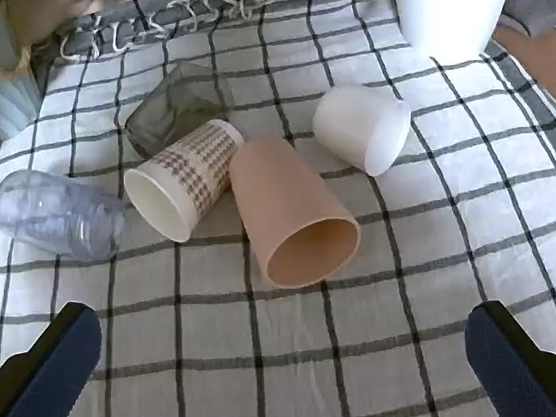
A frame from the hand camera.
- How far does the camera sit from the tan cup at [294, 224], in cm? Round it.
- Approximately 29 cm
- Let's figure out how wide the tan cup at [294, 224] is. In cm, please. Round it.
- Approximately 7 cm
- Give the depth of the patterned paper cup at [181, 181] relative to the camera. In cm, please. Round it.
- Approximately 34 cm
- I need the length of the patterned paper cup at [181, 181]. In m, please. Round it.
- Approximately 0.11 m
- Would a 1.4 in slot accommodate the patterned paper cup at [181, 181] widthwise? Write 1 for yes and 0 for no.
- 0
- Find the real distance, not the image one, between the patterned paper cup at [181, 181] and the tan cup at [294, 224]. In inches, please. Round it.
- Approximately 4 in
